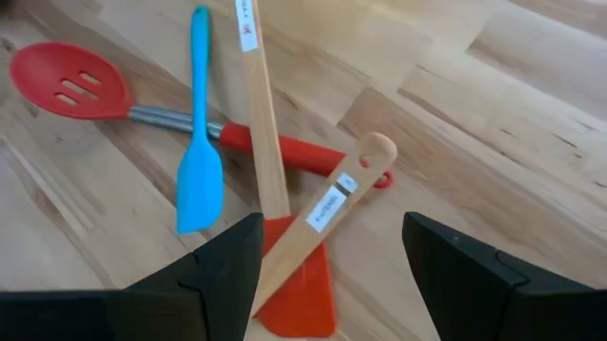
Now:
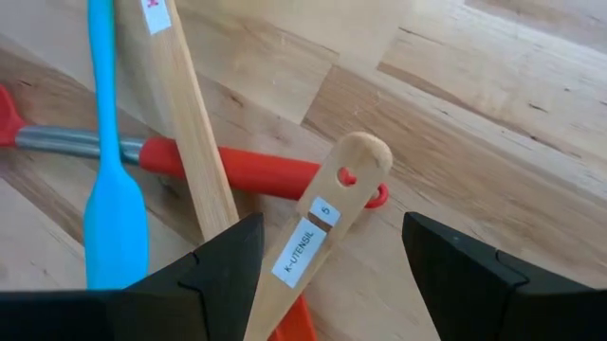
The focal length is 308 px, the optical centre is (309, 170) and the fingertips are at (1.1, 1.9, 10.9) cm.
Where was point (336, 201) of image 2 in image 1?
[355, 176]
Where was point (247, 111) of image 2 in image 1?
[299, 112]
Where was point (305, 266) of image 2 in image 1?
[329, 219]
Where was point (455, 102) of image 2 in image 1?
[450, 122]
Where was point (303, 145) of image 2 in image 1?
[336, 140]
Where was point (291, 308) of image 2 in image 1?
[315, 249]
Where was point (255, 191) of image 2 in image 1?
[299, 168]
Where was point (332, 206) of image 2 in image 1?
[352, 180]
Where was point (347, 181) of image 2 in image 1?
[365, 164]
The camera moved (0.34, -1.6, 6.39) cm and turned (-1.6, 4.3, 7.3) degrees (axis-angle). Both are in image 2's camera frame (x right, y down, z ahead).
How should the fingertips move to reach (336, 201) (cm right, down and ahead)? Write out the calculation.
Same point in image 1: (355, 176)
Lens distortion: small
With the camera's turn undone = (355, 176) rotated by (1.6, -4.3, -7.3) degrees = (331, 163)
Parallax in y = 163 - 201 = -38 px
Pixels from centre = 163 - 170 = -7 px
Depth = (focal length * move down - pixels from centre * move ahead) / parallax = (308 * (-1.6) - (-7) * 6.39) / (-38) = (-492.8 - (-44.73)) / (-38) = -448.07 / (-38) = 11.8 cm
Right of the camera = (x - centre x) * depth / focal length = (336 - 309) * 11.8 / 308 = 1.0 cm
Down from the camera = (y - centre y) * depth / focal length = (201 - 170) * 11.8 / 308 = 1.2 cm
Offset = (right, down, depth) - fingertips = (1.0, 1.2, 11.8) - (1.1, 1.9, 10.9) = (-0.1, -0.7, 0.9) cm
If I closed now, would that point be between the fingertips? maybe
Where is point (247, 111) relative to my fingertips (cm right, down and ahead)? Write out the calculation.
Same point in image 1: (299, 112)
Lens distortion: small
With the camera's turn undone = (299, 112) rotated by (1.6, -4.3, -7.3) degrees = (268, 106)
Parallax in x = 268 - 247 = 21 px
Pixels from centre = 268 - 309 = -41 px
Depth = (focal length * move right - pixels from centre * move ahead) / parallax = (308 * 0.34 - (-41) * 6.39) / 21 = (104.72 - (-261.99)) / 21 = 366.71 / 21 = 17.5 cm
Right of the camera = (x - centre x) * depth / focal length = (247 - 309) * 17.5 / 308 = -3.5 cm
Down from the camera = (y - centre y) * depth / focal length = (111 - 170) * 17.5 / 308 = -3.4 cm
Offset = (right, down, depth) - fingertips = (-3.5, -3.4, 17.5) - (1.1, 1.9, 10.9) = (-4.6, -5.3, 6.6) cm
If I closed now, would that point be between the fingertips? no
